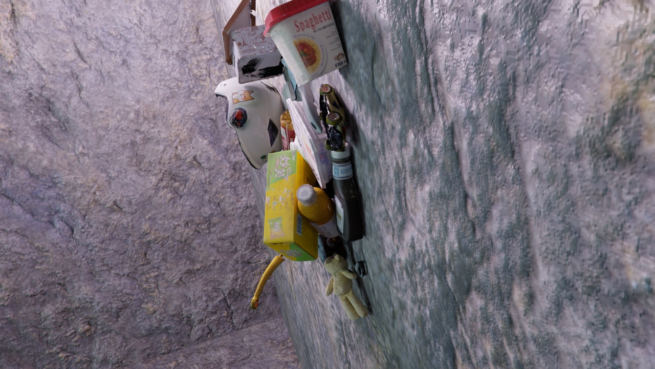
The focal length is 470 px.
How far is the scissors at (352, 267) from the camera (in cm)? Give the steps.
Edges: (346, 241), (363, 300)
True size across the view ~ 13.8 cm
Apparent size = sqrt((363 - 346)**2 + (300 - 241)**2) = 61 px
Distance = focal length * true size / apparent size = 470 * 13.8 / 61 = 106.3 cm
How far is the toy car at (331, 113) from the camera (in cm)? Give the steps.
Edges: (327, 83), (338, 151)
True size across the view ~ 12.6 cm
Apparent size = sqrt((338 - 327)**2 + (151 - 83)**2) = 69 px
Distance = focal length * true size / apparent size = 470 * 12.6 / 69 = 85.8 cm
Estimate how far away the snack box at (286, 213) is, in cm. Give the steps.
Edges: (291, 150), (291, 260)
True size across the view ~ 24.2 cm
Apparent size = 260 - 150 = 110 px
Distance = focal length * true size / apparent size = 470 * 24.2 / 110 = 103.4 cm
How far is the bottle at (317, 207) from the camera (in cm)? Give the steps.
Edges: (297, 189), (339, 235)
True size across the view ~ 12.9 cm
Apparent size = sqrt((339 - 297)**2 + (235 - 189)**2) = 62 px
Distance = focal length * true size / apparent size = 470 * 12.9 / 62 = 97.8 cm
